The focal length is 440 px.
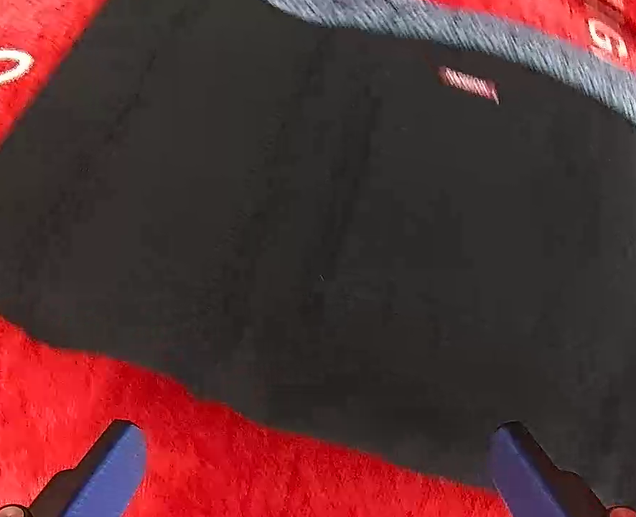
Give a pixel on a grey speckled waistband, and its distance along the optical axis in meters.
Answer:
[438, 21], 0.185 meters

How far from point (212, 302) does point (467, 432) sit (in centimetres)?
10.0

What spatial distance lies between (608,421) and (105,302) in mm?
200

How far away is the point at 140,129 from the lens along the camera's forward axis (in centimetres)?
15.7

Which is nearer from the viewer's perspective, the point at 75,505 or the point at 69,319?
the point at 75,505

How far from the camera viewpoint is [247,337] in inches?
5.72

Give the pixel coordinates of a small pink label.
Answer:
(469,83)

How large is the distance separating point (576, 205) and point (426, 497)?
0.441ft

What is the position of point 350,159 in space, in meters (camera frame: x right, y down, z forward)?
(0.012, -0.037, 0.162)

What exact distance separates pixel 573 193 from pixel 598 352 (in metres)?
0.068

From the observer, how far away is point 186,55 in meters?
0.167

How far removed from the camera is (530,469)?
0.085 meters

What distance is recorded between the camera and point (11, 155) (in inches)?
5.84

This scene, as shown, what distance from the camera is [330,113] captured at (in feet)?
0.546

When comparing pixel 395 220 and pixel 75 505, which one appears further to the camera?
pixel 395 220

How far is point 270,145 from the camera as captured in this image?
0.161 metres

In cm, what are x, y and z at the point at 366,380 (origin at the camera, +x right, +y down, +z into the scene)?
(1.6, 4.1, 14.5)

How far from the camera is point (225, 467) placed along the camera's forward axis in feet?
0.464
